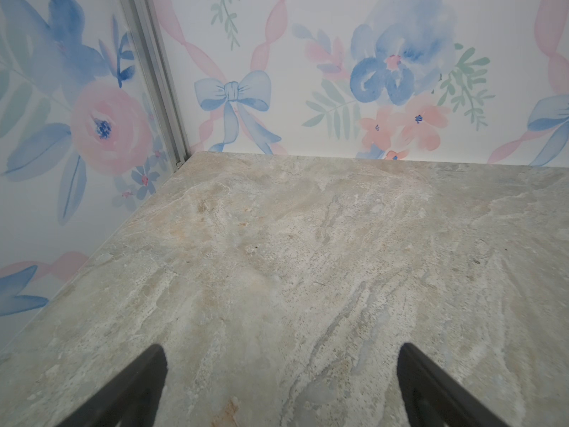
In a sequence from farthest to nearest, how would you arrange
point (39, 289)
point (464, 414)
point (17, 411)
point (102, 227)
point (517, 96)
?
point (517, 96), point (102, 227), point (39, 289), point (17, 411), point (464, 414)

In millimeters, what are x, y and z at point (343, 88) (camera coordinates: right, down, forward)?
(99, -198, 410)

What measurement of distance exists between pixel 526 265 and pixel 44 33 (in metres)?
0.56

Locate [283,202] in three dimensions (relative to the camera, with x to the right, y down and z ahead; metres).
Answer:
(-0.001, -0.014, 0.340)

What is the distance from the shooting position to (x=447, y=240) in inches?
10.80

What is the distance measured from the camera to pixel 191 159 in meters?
0.46

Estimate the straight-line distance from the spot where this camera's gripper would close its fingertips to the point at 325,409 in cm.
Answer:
10.1

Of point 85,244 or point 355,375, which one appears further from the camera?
point 85,244

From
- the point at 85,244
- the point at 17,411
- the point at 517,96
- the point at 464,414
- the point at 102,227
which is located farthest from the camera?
the point at 517,96

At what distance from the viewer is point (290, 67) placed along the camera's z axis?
40.3cm

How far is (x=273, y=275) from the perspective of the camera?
0.797 feet

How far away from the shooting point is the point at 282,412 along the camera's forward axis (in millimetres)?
157

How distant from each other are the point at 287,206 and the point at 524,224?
0.944 ft

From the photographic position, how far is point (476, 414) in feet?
0.20

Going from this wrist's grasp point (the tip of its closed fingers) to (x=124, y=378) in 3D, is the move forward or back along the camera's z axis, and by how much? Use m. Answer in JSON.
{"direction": "back", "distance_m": 0.021}

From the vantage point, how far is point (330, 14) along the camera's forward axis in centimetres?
36.1

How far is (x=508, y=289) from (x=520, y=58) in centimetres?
34.0

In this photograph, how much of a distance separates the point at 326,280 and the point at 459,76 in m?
0.38

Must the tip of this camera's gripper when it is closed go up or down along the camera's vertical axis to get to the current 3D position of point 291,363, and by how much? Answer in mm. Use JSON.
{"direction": "down", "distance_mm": 55}

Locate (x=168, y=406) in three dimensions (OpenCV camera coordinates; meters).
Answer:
(-0.081, 0.125, 0.161)

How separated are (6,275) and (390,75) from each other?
0.54 metres

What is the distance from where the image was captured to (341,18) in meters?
0.36

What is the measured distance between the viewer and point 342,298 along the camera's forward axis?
0.725 ft

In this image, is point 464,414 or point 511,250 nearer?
point 464,414

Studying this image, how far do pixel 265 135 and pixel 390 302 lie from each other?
36.0 cm

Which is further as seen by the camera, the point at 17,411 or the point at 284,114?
the point at 284,114

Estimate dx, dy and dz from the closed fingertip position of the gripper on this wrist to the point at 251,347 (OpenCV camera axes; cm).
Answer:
(-2.4, 4.8, 9.7)
